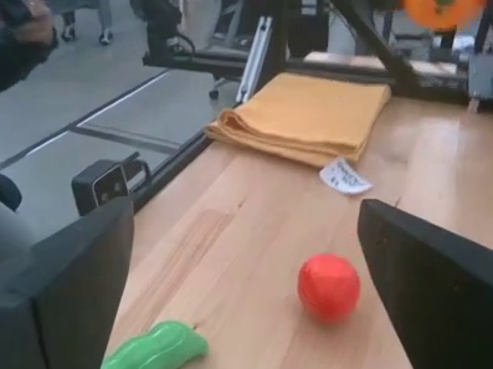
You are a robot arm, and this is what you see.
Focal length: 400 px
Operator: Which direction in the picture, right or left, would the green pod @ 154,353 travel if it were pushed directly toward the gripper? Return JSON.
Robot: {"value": "right"}
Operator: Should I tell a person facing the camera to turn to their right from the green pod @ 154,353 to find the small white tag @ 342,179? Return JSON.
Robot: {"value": "no"}
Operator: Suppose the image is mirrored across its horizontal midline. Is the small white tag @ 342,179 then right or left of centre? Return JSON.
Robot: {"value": "right"}
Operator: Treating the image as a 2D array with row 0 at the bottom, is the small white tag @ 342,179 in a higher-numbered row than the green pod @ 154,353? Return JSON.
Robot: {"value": "yes"}
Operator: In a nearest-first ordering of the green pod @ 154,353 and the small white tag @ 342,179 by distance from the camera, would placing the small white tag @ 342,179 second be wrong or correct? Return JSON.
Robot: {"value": "correct"}
